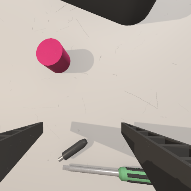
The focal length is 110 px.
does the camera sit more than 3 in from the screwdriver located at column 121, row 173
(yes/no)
Yes
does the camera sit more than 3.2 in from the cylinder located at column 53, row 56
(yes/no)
Yes
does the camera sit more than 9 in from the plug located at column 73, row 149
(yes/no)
No
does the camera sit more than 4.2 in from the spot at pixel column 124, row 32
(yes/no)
Yes
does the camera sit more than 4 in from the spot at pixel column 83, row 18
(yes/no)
Yes
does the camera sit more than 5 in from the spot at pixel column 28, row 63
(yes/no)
Yes
